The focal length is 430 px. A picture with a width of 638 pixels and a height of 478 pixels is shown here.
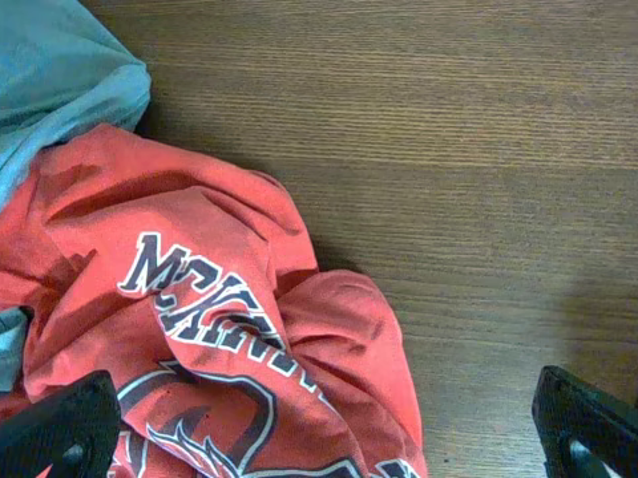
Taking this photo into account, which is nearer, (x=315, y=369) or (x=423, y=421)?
(x=315, y=369)

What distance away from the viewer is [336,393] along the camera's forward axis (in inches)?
8.22

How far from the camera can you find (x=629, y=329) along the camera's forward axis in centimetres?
23.9

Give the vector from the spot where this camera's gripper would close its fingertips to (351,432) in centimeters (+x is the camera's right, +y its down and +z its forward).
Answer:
(1.3, 5.3, 9.8)

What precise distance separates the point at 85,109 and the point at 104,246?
83 millimetres

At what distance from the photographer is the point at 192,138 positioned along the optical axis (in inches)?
10.62

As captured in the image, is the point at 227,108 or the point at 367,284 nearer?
the point at 367,284

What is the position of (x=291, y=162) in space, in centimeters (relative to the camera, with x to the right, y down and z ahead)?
(-1.6, -4.6, 26.2)

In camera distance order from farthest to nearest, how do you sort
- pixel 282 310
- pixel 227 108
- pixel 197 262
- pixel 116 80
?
pixel 227 108, pixel 116 80, pixel 282 310, pixel 197 262

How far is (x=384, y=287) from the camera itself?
0.838ft

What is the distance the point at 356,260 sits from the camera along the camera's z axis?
257 millimetres

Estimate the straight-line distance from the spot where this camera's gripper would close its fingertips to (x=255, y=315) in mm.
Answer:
112

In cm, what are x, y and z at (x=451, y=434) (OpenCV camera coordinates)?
(7.8, 11.5, 25.1)

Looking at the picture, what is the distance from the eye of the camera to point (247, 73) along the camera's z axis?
0.871ft

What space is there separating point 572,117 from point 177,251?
22.7 centimetres

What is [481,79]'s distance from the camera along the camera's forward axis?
0.248 m

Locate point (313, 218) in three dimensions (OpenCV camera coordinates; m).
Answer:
(-0.003, -0.012, 0.261)

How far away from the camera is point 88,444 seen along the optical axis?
0.279 ft

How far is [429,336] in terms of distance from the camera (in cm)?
25.2

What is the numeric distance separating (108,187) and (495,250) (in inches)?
8.25

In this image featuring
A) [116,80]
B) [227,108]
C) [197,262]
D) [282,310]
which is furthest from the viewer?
[227,108]

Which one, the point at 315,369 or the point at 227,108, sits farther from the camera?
the point at 227,108

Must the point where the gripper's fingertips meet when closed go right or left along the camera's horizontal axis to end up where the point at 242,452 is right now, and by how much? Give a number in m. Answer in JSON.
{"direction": "left", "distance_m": 0.033}

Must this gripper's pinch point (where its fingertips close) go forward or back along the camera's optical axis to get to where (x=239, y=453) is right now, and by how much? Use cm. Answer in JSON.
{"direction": "forward", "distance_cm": 8.3}

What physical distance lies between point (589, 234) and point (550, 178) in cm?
3.9

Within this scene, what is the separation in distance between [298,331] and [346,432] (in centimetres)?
5.3

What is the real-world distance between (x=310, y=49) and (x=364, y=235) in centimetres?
11.7
